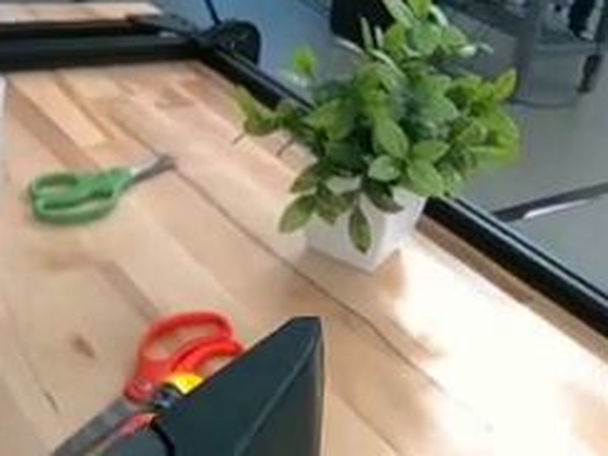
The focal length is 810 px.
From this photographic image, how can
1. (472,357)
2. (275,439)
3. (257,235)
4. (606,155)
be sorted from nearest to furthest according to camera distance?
(275,439)
(472,357)
(257,235)
(606,155)

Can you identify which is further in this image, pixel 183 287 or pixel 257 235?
pixel 257 235

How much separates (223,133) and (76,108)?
0.387 feet

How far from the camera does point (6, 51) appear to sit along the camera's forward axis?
72.4 centimetres

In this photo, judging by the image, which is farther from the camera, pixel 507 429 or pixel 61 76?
pixel 61 76

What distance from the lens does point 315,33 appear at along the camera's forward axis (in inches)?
149.86

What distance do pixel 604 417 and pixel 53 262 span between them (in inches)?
12.77

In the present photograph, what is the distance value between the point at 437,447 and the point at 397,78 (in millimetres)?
197

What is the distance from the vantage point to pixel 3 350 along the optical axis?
41.9cm

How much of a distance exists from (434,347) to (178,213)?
201mm

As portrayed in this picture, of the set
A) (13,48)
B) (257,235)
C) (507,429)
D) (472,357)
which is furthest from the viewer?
(13,48)

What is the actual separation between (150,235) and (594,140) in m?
3.02

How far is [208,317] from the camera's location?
45.3cm

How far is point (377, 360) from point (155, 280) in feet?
0.46

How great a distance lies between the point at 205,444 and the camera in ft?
0.24

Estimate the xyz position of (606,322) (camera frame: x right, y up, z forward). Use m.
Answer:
(0.192, -0.060, 0.495)

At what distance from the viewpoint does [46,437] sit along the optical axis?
373mm

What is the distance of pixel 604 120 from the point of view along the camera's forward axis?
346.8 cm

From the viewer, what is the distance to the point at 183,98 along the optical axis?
741 millimetres

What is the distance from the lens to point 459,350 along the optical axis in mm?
467

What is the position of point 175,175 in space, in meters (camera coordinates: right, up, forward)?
(-0.091, 0.038, 0.607)

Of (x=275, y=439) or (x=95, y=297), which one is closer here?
(x=275, y=439)

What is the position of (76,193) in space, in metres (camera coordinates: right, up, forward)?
(-0.146, 0.023, 0.552)
